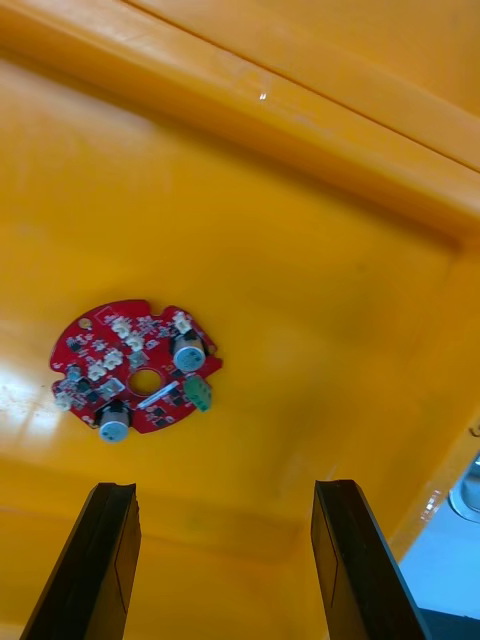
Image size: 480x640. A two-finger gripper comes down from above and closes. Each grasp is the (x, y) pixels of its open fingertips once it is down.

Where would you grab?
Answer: [[49, 311], [131, 433]]

